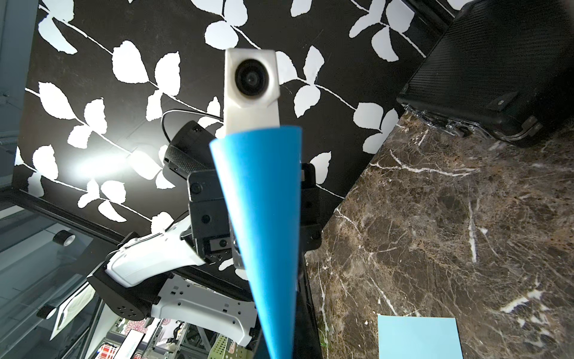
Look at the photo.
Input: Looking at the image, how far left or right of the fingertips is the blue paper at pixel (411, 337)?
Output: right by 0.180 m
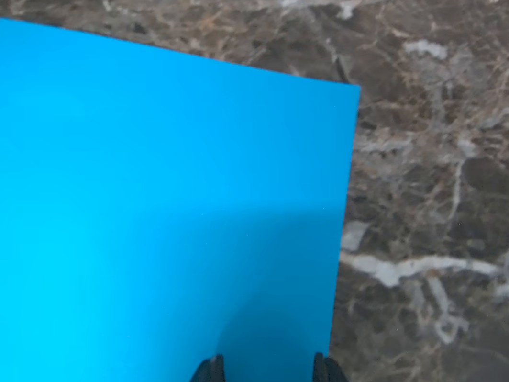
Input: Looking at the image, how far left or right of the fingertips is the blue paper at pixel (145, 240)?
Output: left by 0.038 m
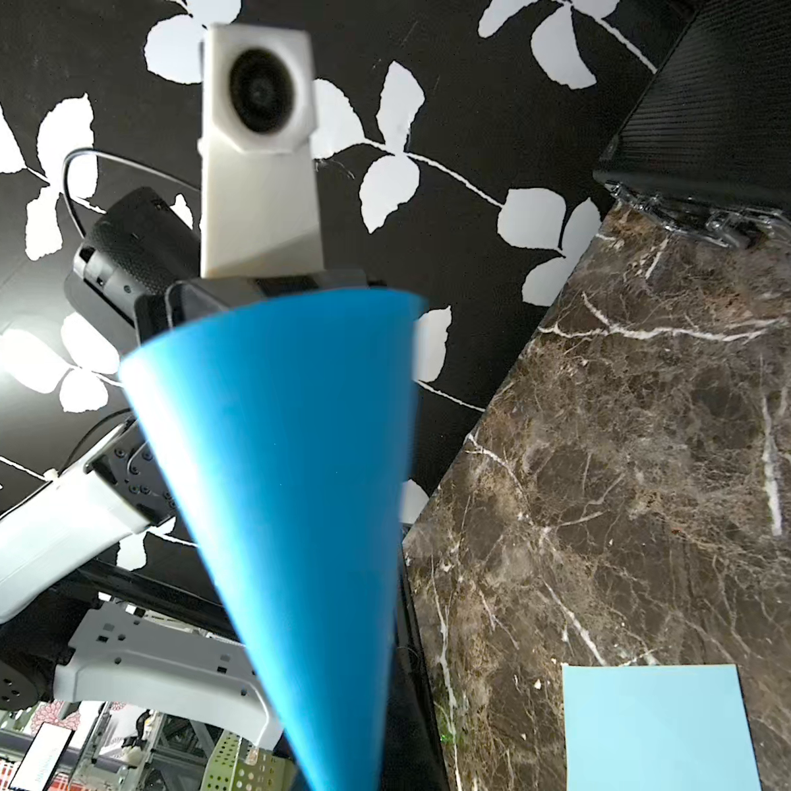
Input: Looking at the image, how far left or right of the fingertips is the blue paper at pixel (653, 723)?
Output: right by 0.175 m
